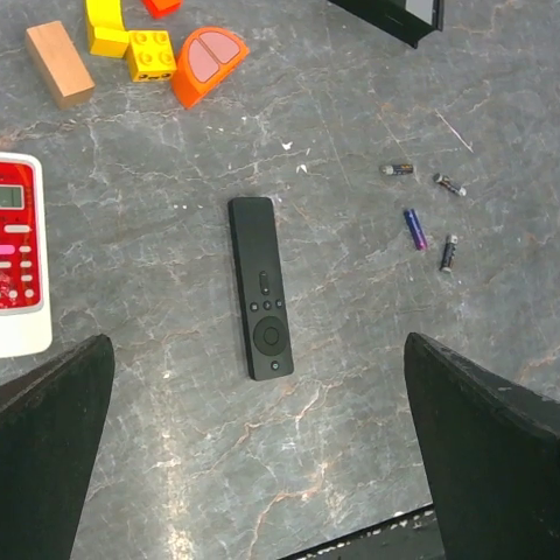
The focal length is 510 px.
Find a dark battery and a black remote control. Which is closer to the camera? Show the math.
Dark battery: pixel (453, 238), depth ≈ 54.4 cm
Black remote control: pixel (250, 209), depth ≈ 41.7 cm
Compare the depths: 41.7 < 54.4
Closer: black remote control
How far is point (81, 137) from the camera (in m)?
0.368
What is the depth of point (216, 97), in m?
0.426
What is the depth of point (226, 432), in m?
0.399
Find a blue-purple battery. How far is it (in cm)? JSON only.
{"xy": [408, 212], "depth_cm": 51.5}
